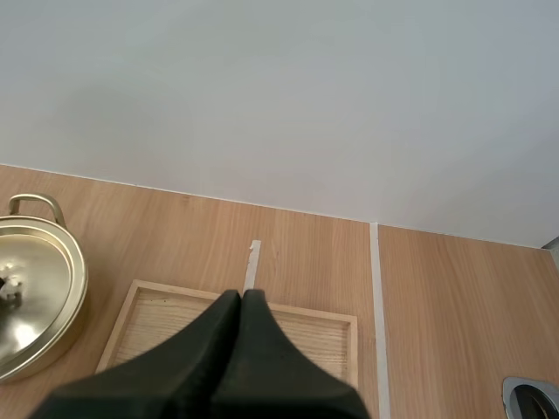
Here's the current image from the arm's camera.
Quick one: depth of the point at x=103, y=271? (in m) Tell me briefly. The camera sees the point at x=103, y=271 at a depth of 0.412 meters.
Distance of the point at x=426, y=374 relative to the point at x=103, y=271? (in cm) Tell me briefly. The distance separating the point at x=103, y=271 and the point at x=426, y=374 is roughly 39.9 centimeters.
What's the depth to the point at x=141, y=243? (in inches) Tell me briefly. The distance between the lens and the point at x=141, y=243 is 17.3 inches.
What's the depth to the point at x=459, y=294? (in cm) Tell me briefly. The distance from the camera to the point at x=459, y=294 is 44.2 centimeters.
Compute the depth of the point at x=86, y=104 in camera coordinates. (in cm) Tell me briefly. The point at x=86, y=104 sits 37.6 centimeters from the camera.
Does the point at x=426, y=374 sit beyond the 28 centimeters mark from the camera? yep
